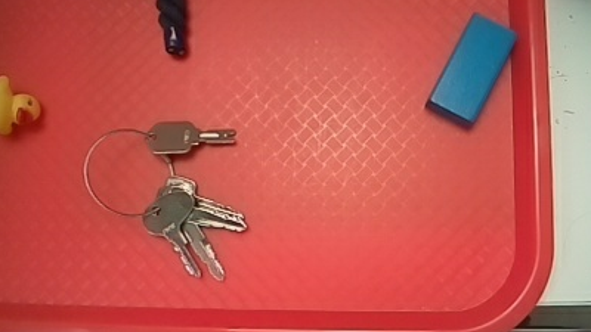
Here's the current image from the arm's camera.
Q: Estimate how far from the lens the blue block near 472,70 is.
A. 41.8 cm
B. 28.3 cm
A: B. 28.3 cm
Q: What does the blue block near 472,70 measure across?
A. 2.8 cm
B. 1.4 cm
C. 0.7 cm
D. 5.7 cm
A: A. 2.8 cm
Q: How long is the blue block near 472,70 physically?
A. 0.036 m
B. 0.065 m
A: B. 0.065 m
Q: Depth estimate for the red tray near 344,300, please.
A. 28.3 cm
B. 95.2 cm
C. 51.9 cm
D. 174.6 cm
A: A. 28.3 cm
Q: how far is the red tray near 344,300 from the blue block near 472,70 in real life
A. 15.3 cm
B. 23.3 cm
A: A. 15.3 cm
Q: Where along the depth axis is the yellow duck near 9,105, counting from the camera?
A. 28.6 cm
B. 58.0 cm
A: A. 28.6 cm
